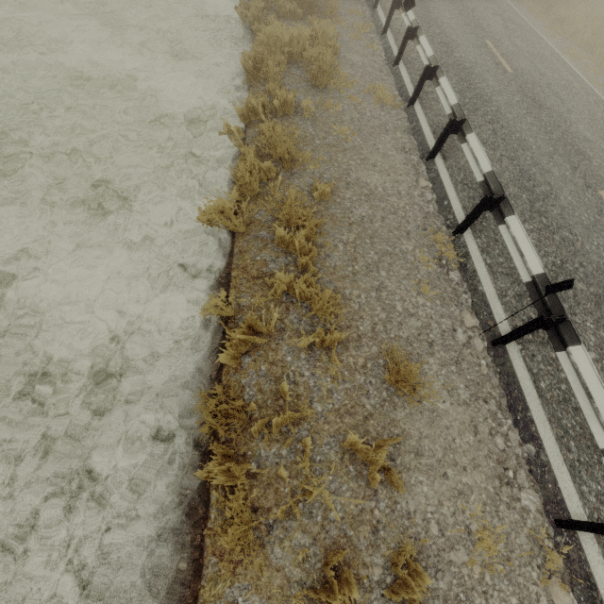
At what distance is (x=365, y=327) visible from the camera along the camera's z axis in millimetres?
4000

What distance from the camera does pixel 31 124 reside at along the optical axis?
218 inches

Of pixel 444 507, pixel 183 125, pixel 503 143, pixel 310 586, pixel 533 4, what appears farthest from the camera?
pixel 533 4

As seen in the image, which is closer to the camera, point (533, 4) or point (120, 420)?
point (120, 420)

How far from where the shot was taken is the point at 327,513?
2.89 m

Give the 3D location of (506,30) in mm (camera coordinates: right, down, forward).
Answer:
(7558, -10037, 11172)

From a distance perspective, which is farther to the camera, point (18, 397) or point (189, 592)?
point (18, 397)

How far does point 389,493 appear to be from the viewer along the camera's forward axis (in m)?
3.08

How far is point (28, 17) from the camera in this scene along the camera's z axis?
23.9 feet

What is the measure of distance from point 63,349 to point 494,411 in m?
5.34

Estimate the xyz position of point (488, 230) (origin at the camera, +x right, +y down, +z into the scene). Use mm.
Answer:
(3214, -1229, 5207)

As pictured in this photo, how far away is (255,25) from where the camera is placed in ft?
26.2

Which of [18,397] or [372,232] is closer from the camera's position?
[18,397]

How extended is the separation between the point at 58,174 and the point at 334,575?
664 centimetres

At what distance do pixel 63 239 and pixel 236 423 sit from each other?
3.82 meters

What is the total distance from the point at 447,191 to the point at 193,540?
6338mm

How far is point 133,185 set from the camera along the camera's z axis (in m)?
5.15

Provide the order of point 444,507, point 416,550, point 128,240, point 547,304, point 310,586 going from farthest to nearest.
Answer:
point 128,240, point 547,304, point 444,507, point 416,550, point 310,586

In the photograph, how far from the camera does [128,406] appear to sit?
347 cm

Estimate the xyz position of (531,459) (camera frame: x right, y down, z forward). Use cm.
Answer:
(264, 180, 347)

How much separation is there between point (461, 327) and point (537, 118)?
7142 millimetres

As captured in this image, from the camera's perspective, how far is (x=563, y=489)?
327cm

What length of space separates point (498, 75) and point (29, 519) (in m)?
13.3
